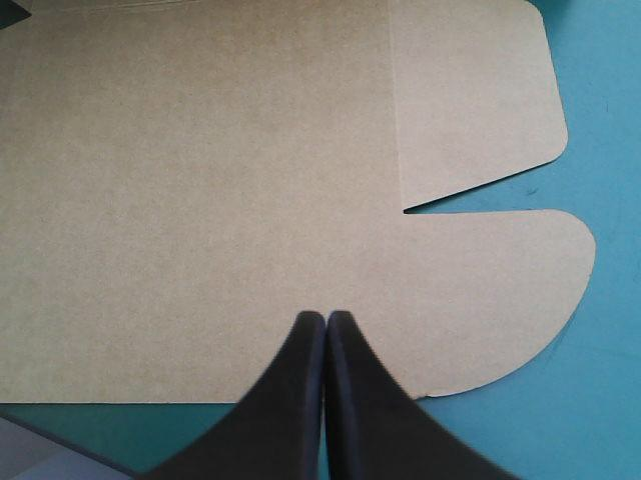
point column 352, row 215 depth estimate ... 10.9 in
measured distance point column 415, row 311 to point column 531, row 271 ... 2.5 in
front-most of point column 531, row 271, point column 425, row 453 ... point column 425, row 453
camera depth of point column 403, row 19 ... 12.9 in
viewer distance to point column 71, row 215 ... 11.6 in
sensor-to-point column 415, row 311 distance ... 9.9 in
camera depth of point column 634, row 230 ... 10.1 in
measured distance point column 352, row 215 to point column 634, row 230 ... 5.7 in
